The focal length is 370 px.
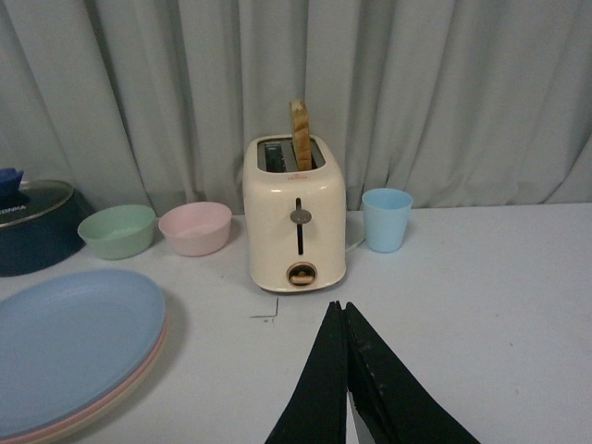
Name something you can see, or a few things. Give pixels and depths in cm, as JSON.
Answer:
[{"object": "sky-blue cup", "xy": [387, 219], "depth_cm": 52.4}, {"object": "toaster", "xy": [296, 214], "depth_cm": 41.1}]

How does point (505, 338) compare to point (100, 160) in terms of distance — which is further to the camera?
point (100, 160)

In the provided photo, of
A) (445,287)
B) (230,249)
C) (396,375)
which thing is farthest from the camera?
(230,249)

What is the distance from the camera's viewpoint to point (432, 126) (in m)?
0.599

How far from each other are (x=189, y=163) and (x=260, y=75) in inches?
7.27

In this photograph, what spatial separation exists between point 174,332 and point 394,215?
326mm

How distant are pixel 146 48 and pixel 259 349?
0.422 metres

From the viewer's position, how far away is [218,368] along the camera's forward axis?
1.212 feet

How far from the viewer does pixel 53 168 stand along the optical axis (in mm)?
594

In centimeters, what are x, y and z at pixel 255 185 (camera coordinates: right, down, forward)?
(-4.7, -4.7, 42.7)

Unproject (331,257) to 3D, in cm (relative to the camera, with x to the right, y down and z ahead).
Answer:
(4.4, 3.9, 45.6)

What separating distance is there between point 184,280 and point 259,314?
121 mm

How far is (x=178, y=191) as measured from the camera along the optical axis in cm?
62.9

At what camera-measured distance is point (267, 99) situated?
545 millimetres

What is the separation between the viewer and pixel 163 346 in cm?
39.0

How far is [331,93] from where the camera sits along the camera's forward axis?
1.776 ft

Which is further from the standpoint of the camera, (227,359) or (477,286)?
(477,286)

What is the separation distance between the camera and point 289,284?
45.7 cm
